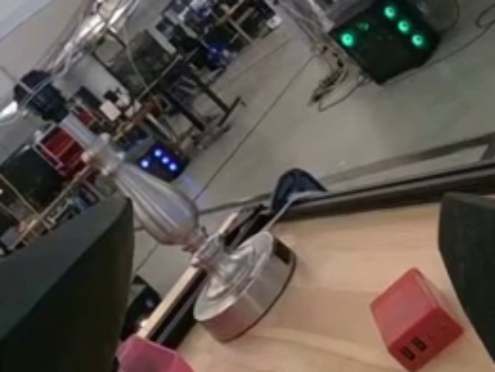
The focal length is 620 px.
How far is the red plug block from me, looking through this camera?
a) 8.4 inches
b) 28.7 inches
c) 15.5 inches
c)
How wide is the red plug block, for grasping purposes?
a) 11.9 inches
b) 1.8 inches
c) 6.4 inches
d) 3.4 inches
b)
